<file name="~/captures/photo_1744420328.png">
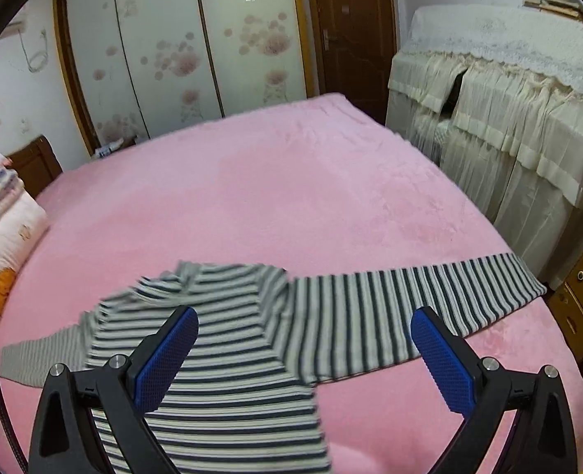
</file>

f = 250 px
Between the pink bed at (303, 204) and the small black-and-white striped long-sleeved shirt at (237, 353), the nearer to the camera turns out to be the small black-and-white striped long-sleeved shirt.
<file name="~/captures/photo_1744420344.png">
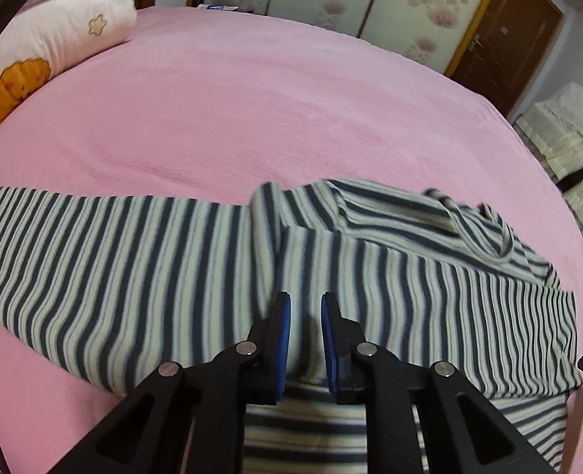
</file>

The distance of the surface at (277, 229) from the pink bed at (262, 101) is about 21.4 centimetres.
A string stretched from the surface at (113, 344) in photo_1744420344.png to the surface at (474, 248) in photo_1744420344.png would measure 29.4 centimetres.
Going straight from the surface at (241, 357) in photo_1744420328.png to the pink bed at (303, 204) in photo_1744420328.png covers 34.0 centimetres.
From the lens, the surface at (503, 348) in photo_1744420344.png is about 15.1 centimetres away.
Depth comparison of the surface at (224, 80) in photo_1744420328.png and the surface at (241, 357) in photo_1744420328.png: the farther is the surface at (224, 80) in photo_1744420328.png.
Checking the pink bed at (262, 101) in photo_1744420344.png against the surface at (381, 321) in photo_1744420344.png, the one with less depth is the surface at (381, 321) in photo_1744420344.png.
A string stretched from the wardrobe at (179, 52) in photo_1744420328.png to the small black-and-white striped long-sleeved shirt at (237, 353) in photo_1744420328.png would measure 209.2 centimetres.
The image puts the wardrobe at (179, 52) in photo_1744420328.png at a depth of 143.1 centimetres.
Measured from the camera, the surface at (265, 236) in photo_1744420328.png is 48.3 centimetres away.
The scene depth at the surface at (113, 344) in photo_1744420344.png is 11.0 centimetres.
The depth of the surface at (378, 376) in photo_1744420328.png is 26.4 centimetres.
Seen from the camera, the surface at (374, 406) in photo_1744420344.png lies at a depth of 5.3 centimetres.
